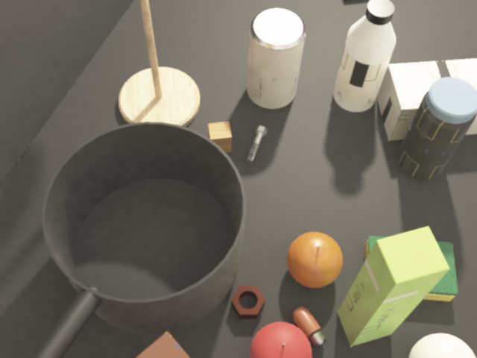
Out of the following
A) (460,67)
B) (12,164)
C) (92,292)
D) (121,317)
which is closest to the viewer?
(92,292)

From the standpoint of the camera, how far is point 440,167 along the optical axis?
2.320ft

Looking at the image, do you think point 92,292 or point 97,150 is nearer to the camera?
point 92,292

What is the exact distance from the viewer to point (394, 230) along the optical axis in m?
0.698

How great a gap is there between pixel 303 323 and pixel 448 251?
7.26 inches

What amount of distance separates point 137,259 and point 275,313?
0.548 feet

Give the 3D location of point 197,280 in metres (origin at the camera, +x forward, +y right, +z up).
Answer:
(0.657, -0.045, -0.114)

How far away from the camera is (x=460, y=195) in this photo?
72.3 cm

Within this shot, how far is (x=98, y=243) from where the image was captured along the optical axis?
67.7 centimetres

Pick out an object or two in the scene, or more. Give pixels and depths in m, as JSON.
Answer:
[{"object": "plug", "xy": [308, 327], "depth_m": 0.619}, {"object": "can", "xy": [274, 57], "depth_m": 0.692}]

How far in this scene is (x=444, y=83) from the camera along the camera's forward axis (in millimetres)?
640

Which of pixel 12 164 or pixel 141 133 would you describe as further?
pixel 12 164

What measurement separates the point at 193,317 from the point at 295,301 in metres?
0.116

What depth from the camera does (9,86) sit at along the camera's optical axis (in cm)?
83.3

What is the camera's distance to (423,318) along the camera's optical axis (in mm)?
645

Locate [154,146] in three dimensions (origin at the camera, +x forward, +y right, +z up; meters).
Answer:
(0.663, -0.095, 0.037)

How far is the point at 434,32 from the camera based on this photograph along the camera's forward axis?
0.860 m

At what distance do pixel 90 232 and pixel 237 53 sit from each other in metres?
0.330
